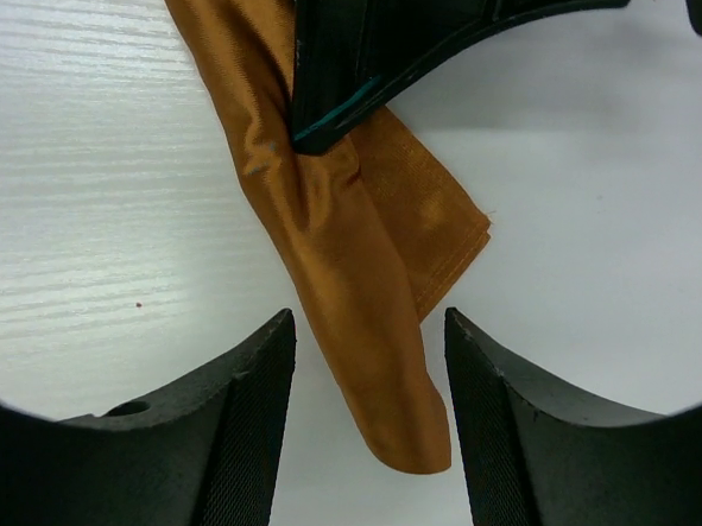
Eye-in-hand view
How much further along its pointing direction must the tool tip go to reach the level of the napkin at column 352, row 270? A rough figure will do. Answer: 4 centimeters
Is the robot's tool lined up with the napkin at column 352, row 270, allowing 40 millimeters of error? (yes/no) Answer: Yes
